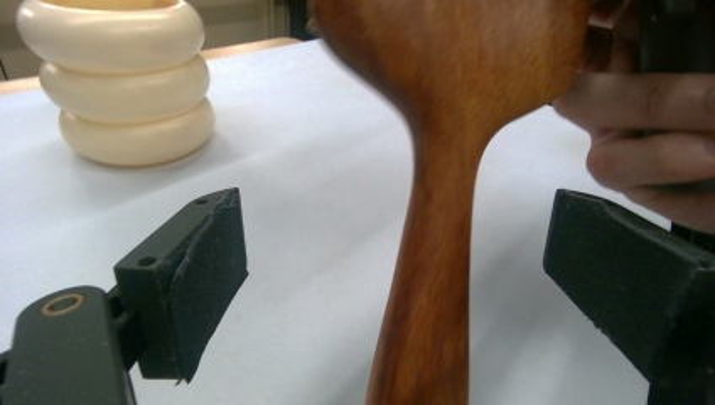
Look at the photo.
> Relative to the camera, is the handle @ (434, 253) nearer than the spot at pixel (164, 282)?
no
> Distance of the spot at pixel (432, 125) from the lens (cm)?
approx. 9.7cm
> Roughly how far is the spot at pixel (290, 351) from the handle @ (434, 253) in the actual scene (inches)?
approx. 3.9in
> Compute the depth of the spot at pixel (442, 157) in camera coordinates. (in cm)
approx. 9.7cm
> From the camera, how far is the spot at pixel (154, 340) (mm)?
approx. 69mm
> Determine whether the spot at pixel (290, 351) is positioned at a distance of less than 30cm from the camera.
yes
